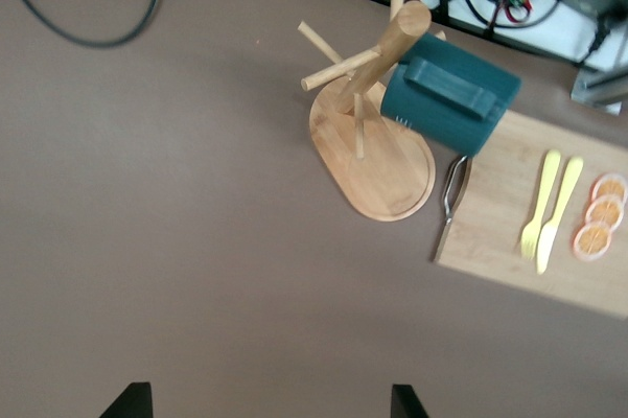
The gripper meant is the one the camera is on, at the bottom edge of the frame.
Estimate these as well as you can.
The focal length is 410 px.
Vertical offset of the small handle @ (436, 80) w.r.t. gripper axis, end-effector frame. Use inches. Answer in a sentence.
Go 7.3 inches up.
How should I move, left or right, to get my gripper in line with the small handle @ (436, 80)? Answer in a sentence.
It's right for the small handle @ (436, 80).
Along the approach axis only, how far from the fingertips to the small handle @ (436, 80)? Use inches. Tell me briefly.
Roughly 6.8 inches ahead of the tips.
